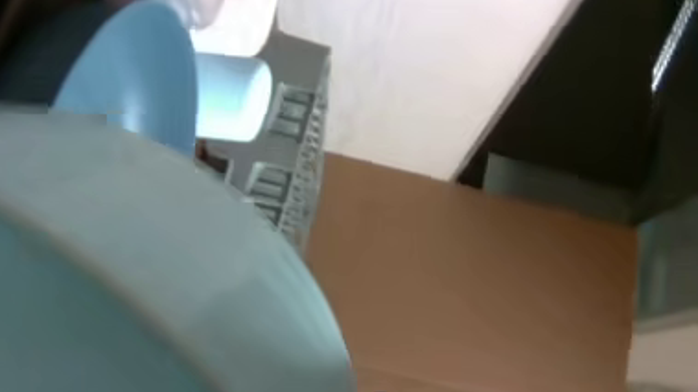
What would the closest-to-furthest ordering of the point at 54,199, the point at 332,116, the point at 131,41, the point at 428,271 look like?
the point at 54,199
the point at 131,41
the point at 332,116
the point at 428,271

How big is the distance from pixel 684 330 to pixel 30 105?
2.21 metres

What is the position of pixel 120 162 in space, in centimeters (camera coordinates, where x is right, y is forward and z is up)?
(-3.2, 8.3, 0.5)

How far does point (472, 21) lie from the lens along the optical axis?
763 millimetres

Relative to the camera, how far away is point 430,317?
3.817 feet

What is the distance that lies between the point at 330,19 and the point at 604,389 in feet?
2.83

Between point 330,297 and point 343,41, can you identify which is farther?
point 330,297

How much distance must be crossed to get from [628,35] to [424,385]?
695mm

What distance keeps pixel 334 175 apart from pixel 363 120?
0.637ft

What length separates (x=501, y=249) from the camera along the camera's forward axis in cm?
121.9

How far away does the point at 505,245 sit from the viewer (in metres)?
1.22

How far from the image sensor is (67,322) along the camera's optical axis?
0.12 m

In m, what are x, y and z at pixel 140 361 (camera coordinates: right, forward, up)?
(-0.040, 0.114, -0.032)

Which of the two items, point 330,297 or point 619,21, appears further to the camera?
point 330,297

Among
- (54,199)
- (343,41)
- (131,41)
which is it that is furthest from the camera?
(343,41)

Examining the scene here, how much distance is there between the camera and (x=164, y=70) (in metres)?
0.35

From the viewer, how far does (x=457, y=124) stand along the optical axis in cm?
104.0

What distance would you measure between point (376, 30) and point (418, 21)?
66 mm

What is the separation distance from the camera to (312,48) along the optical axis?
67.9 centimetres

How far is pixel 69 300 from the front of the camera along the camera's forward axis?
11.5cm

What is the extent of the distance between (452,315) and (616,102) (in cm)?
49.1

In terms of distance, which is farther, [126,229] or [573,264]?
[573,264]

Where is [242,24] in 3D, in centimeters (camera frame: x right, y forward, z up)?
(-6.0, 33.8, 9.6)
